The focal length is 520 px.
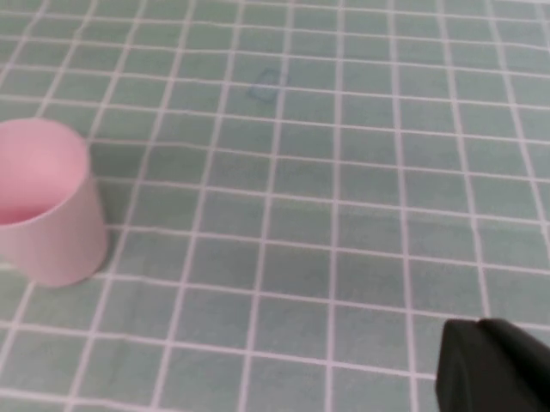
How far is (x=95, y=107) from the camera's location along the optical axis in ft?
1.41

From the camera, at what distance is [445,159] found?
1.333 feet

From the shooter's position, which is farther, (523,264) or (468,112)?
(468,112)

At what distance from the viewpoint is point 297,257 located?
351 millimetres

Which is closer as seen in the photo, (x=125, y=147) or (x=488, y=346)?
(x=488, y=346)

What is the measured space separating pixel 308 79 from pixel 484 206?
0.18 meters

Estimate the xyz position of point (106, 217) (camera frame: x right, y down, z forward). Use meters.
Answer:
(-0.113, 0.003, 0.365)

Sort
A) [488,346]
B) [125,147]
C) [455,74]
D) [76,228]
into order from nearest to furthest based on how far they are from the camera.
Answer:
[488,346], [76,228], [125,147], [455,74]

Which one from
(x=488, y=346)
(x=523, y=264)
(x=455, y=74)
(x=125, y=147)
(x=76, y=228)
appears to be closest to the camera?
(x=488, y=346)

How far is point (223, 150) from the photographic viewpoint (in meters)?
0.41

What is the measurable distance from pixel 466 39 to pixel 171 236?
13.30 inches

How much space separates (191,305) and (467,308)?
176 mm

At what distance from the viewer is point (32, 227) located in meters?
0.27

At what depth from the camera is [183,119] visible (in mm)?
424

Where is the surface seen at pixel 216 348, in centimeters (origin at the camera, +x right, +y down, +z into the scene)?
(-3.1, 8.2, 31.4)

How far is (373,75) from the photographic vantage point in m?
0.46

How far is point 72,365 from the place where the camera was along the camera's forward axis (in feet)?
1.00

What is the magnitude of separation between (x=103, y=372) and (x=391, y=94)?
12.41 inches

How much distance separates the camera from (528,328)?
327 mm

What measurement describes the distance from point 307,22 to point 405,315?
1.007 ft

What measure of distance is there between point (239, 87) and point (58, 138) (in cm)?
18.4

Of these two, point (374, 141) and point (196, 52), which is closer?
point (374, 141)

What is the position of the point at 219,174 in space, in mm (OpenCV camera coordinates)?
(-36, -29, 391)
